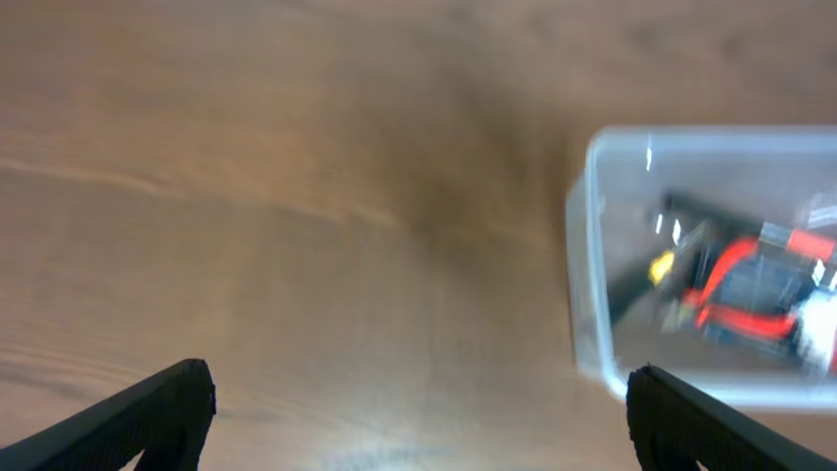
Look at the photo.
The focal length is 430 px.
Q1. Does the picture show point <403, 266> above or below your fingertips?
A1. above

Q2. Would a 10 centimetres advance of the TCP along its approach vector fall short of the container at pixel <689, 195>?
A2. yes

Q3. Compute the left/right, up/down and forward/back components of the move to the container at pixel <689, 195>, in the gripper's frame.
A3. right 252 millimetres, down 67 millimetres, forward 301 millimetres

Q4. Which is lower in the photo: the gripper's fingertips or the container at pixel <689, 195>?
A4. the gripper's fingertips

